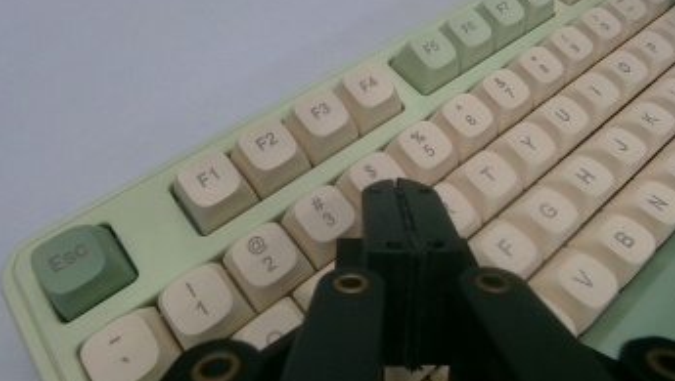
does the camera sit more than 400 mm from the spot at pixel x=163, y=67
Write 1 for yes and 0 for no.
0
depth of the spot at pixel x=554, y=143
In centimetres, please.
13.3 cm
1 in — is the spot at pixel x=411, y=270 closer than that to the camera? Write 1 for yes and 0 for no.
0
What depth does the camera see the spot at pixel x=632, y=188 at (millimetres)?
127 mm
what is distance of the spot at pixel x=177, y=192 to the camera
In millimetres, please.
119 mm
